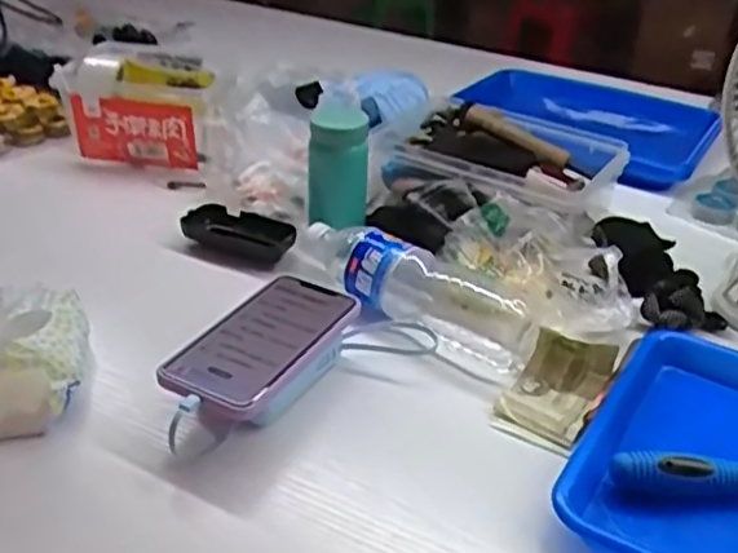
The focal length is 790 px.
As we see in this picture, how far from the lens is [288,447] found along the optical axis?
56.7cm

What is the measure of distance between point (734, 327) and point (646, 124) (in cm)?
60.5

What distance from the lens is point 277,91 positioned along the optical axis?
2.852 ft

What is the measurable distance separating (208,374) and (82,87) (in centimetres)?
62.5

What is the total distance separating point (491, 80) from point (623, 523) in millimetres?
911

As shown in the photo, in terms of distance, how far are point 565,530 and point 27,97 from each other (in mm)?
928

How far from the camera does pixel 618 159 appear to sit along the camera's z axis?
84.4cm

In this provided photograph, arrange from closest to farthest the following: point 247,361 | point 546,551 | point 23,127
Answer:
point 546,551 → point 247,361 → point 23,127

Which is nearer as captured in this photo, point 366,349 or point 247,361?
point 247,361

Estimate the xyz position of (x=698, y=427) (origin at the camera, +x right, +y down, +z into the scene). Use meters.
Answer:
(0.276, 0.126, 0.664)

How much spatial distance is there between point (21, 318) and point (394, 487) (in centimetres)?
28.0

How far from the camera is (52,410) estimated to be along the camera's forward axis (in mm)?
542

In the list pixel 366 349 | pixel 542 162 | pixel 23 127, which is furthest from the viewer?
pixel 23 127

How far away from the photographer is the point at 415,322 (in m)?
0.683

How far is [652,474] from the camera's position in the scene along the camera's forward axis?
511 millimetres

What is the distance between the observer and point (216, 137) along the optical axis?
1.014 metres

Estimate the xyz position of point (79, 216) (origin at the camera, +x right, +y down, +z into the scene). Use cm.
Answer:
(-38.4, -8.0, 105.0)

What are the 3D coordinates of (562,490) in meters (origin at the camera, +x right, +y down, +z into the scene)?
(0.123, 0.135, 0.501)

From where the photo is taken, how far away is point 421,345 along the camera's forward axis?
643 mm

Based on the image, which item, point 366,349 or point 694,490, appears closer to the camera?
point 694,490

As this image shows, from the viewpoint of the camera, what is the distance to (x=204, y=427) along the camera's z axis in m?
0.554

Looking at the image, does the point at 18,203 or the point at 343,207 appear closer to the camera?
the point at 343,207

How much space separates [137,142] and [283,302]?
0.443 m
